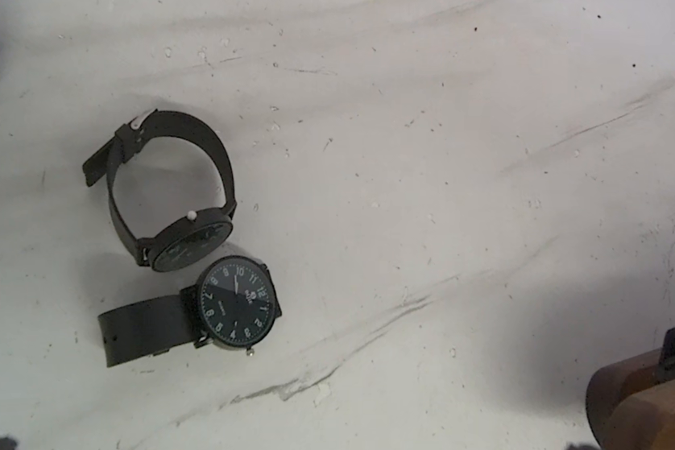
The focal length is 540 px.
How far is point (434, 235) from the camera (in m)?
0.31
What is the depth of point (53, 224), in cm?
25.1
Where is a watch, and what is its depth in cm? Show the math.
Position in the image: (226, 312)
Edges: (101, 330), (276, 295)
Apparent size = √((276 - 101)² + (330 - 295)²) = 178 px
Physical size ≈ 8.1 cm
Depth = focal length × physical size / apparent size = 540 × 8.1 / 178 = 24.6 cm
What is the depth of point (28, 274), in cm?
24.1
